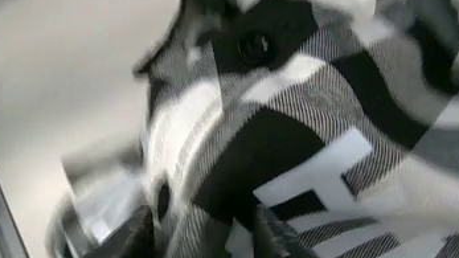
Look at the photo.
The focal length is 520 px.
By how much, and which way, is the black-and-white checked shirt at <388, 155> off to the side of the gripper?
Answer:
I'd say 5.3cm to the right.
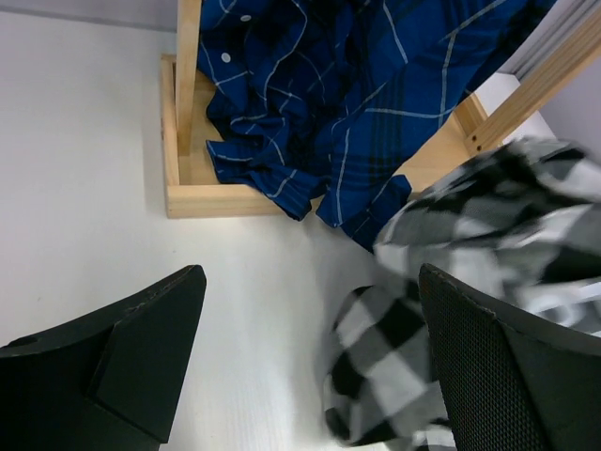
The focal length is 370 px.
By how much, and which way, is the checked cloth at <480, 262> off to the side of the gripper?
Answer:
I'd say 12.8cm to the right.
